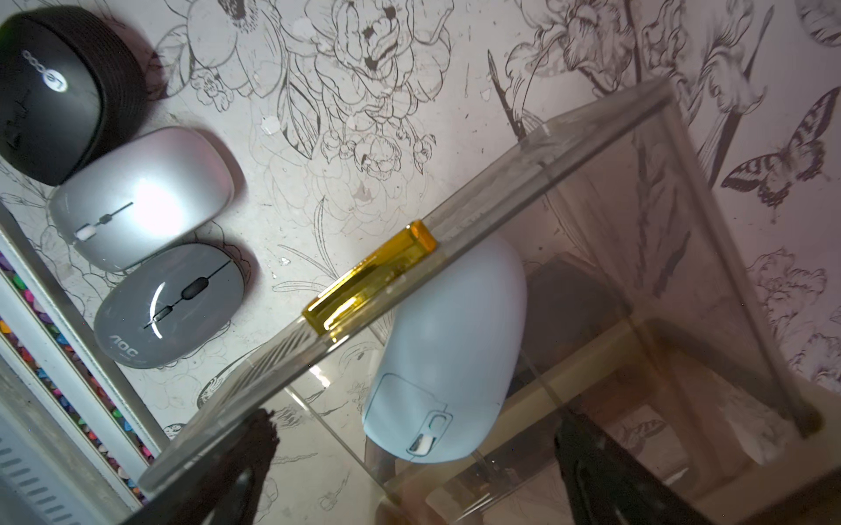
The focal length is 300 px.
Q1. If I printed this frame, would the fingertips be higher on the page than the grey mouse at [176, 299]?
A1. no

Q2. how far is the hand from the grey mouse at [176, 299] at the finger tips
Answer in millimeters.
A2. 183

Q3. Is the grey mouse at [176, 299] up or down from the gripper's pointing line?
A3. down

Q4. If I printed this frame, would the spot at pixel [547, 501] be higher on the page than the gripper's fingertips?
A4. no

